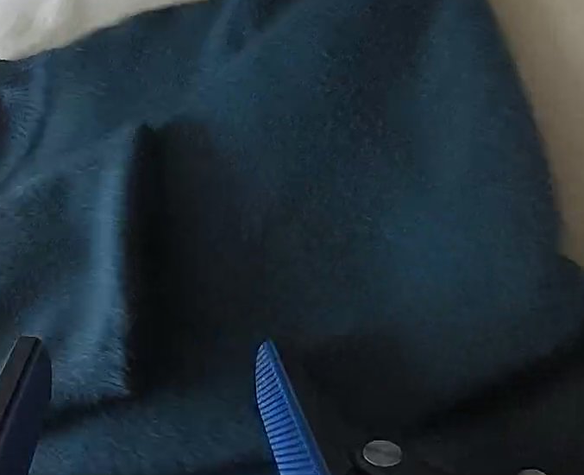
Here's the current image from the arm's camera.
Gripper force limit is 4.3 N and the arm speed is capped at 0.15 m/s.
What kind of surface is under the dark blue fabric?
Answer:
A pale, light-coloured surface
Report the point-to-point distance between the point at (101, 187) and the sweater at pixel (340, 142).
Answer:
The actual distance between the point at (101, 187) and the sweater at pixel (340, 142) is close to 0.084 m.
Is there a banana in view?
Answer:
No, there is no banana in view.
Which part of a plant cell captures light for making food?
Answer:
The chloroplast
dist the point at (218, 307) to the point at (105, 244)?
Answer:
The point at (218, 307) and the point at (105, 244) are 0.045 m apart.
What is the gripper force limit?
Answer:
The gripper force limit is 4.3 N.
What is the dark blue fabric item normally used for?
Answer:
Wearing to keep warm
Depth reading at the sweater at pixel (340, 142)?
Answer:
The distance from the camera to the sweater at pixel (340, 142) is 0.151 m.
So how much further back is the point at (326, 224) than the point at (570, 473), then?
Answer:
Measured from the camera, the point at (326, 224) sits behind the point at (570, 473) by 0.052 m.
